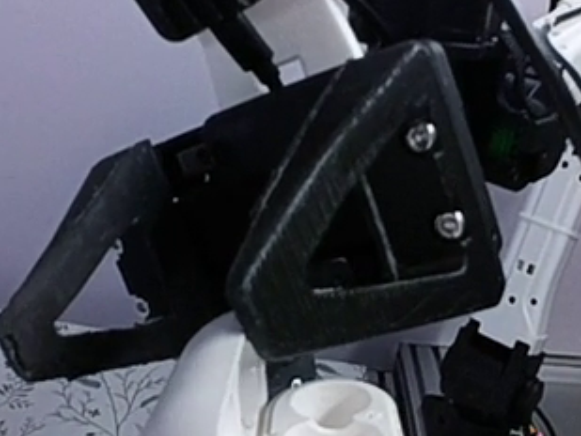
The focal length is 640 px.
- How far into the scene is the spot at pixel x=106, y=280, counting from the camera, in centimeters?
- Around 74 cm
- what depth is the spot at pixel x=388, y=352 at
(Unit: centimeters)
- Around 77 cm
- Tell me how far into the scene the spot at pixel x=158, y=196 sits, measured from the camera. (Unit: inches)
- Around 8 in
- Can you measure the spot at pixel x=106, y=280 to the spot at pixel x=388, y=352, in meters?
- Around 0.35 m
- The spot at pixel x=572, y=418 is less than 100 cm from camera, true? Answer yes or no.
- Yes
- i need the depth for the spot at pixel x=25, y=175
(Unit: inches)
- Around 29 in
